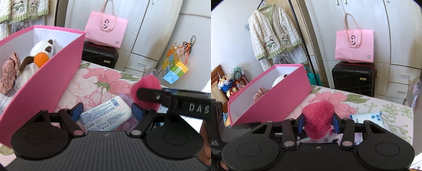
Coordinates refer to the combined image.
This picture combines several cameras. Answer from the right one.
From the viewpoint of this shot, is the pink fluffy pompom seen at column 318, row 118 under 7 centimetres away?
nope
